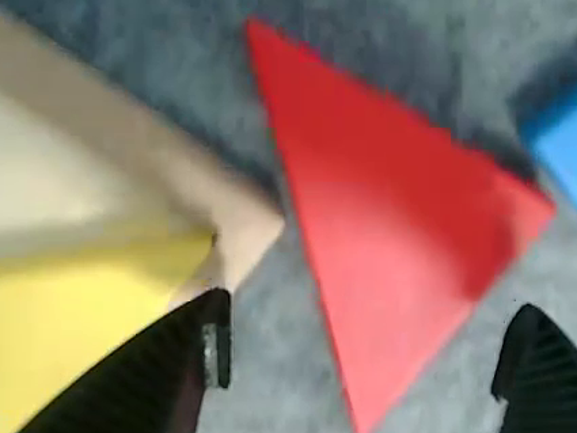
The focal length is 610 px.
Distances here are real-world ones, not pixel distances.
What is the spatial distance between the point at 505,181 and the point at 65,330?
0.094 m

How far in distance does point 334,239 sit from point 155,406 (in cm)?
4.8

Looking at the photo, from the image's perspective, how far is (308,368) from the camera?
14.6 cm

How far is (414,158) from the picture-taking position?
0.116 meters

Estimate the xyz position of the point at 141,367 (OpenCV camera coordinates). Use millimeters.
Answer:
(-23, 24, 97)

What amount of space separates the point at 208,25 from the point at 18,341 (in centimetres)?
7.7

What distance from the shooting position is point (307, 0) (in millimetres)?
112

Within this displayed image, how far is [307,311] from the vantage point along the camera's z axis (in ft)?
0.458

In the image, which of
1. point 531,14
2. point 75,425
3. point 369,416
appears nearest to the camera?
point 75,425

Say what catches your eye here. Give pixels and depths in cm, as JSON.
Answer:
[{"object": "red triangle", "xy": [393, 227], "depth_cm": 12.1}]

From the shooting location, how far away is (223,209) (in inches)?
4.75

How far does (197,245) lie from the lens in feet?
0.401

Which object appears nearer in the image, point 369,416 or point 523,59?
point 523,59

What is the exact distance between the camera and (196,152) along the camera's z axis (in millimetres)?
118

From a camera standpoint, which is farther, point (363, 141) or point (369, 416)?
point (369, 416)

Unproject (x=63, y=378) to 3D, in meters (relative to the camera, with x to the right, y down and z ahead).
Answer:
(-0.049, 0.035, 0.135)

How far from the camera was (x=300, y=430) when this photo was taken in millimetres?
154

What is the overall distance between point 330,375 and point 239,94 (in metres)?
0.070
